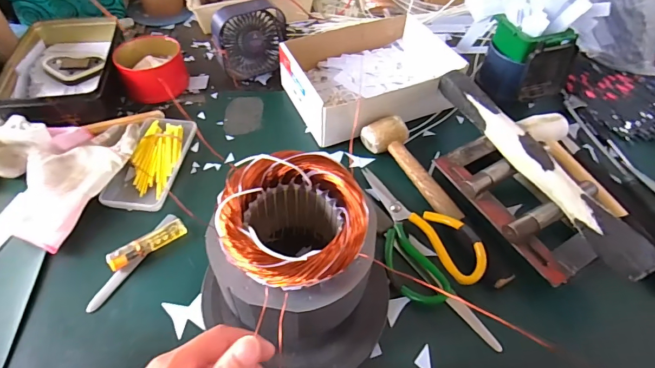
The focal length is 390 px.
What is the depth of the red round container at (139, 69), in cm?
64.6
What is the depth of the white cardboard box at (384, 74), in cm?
62.6
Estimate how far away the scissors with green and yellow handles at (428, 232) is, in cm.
47.0
